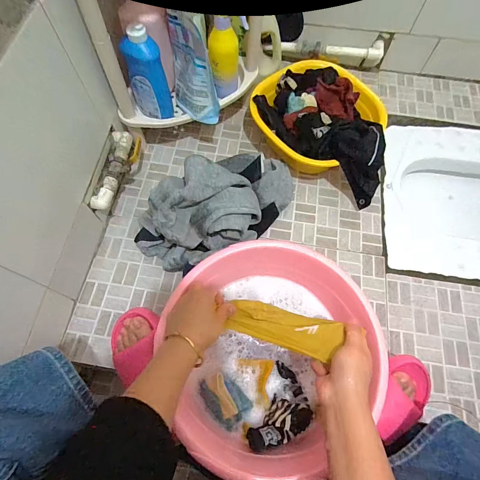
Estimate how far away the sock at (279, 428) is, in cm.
51.1
